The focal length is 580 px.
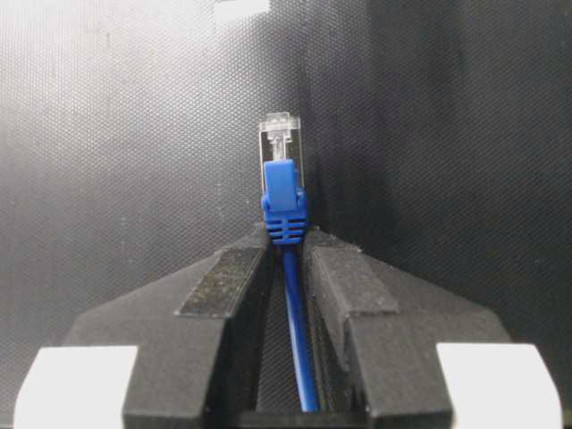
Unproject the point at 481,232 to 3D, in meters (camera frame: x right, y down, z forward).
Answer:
(0.058, 0.003, 0.169)

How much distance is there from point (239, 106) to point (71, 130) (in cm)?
5.6

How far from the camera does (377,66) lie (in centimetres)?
17.8

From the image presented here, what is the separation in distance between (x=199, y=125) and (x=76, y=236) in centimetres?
5.3

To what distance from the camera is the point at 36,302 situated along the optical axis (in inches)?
7.21

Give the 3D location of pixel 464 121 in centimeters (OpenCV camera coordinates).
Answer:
(5.4, -3.0, 17.3)

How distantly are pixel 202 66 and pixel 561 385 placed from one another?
142mm

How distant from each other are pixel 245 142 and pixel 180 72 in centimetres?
3.2

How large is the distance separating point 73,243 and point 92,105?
45mm

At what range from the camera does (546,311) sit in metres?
0.164

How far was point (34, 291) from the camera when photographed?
18.4 centimetres

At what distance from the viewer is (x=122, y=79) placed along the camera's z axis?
189mm

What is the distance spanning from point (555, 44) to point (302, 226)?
0.094 meters

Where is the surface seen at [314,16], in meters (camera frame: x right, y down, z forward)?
(0.010, -0.065, 0.182)

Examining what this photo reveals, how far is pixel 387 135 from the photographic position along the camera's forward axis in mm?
176

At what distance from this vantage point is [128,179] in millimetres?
185

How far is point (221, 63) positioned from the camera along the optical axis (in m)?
0.185

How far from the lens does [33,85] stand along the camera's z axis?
0.632ft
